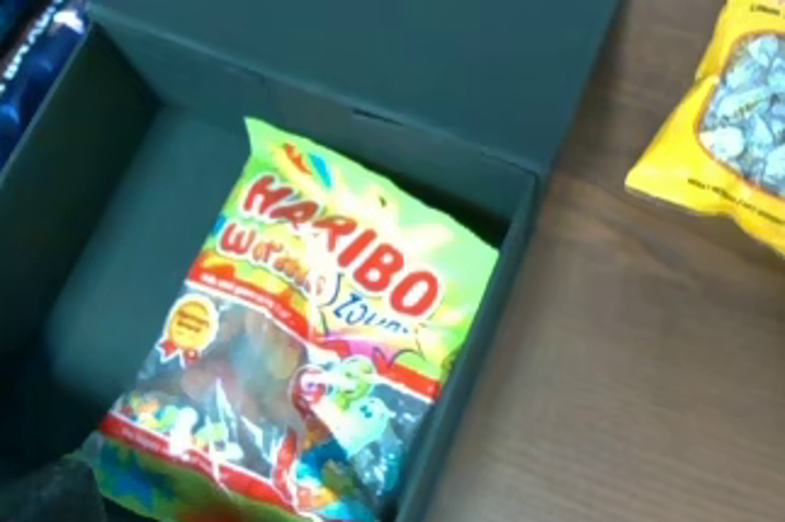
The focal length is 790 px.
After mirroring the image left-to-right, would the blue packet seen at (47, 49) sit to the right or left of the yellow snack packet seen at (764, 151)?
right
Which is safer from a crop that removes the bottom part of the photo, the yellow snack packet seen at (764, 151) or the blue packet seen at (47, 49)?
the blue packet
Which sits closer to the frame's right border: the blue packet seen at (47, 49) or the yellow snack packet seen at (764, 151)?
the yellow snack packet
